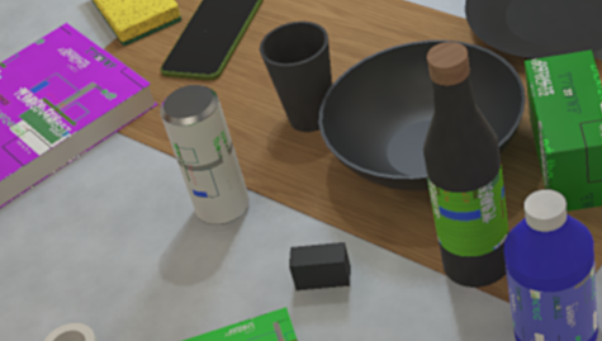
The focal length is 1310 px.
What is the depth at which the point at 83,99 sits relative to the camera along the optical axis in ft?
4.452

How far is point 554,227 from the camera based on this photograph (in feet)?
3.136

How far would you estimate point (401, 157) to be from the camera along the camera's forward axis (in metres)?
1.238

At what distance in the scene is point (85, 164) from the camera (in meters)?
1.330

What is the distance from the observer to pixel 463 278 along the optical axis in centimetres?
110.6

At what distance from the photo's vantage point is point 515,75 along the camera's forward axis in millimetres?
1210

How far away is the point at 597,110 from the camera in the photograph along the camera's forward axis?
113.0 centimetres

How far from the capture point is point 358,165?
121.7cm

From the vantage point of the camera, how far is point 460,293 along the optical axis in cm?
111.1

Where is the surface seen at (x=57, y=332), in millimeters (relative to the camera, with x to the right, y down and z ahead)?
(-213, 142, 1142)
